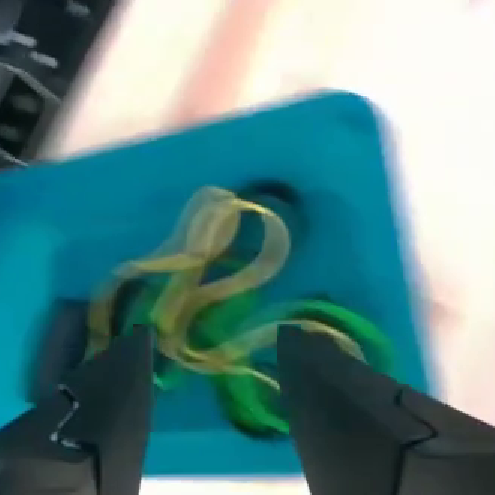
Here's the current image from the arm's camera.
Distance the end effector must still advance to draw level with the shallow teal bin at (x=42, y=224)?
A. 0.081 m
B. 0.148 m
B
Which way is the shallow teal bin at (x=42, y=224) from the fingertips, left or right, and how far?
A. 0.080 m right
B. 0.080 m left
B
